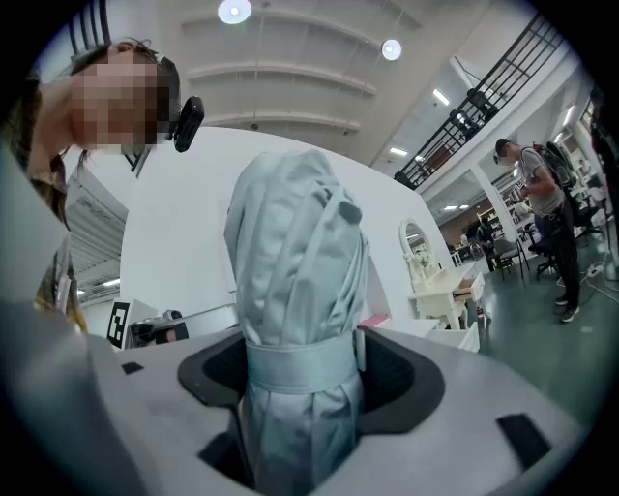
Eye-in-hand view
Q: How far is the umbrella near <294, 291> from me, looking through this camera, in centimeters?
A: 6.8 centimeters
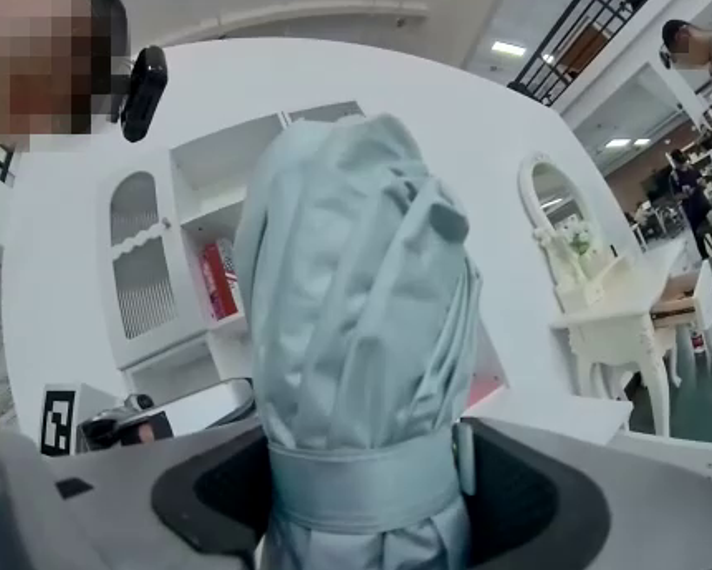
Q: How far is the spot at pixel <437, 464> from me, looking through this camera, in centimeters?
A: 7.2 centimeters
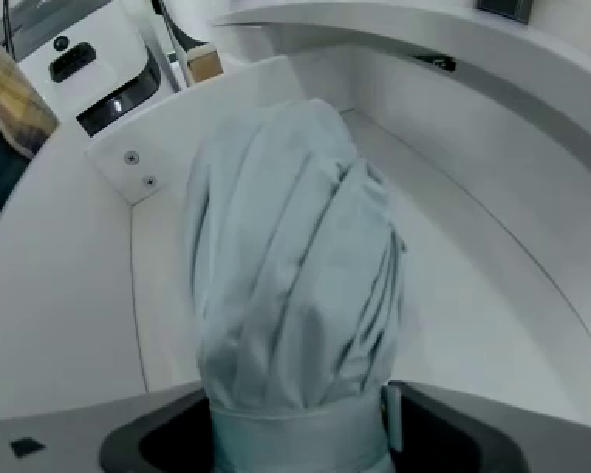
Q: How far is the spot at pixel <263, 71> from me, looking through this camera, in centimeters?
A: 20.3 centimeters
